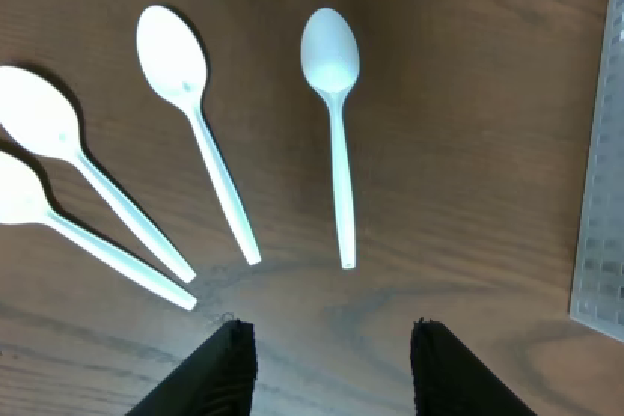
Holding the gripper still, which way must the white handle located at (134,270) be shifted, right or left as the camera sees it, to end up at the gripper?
right
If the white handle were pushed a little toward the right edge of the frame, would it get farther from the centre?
no
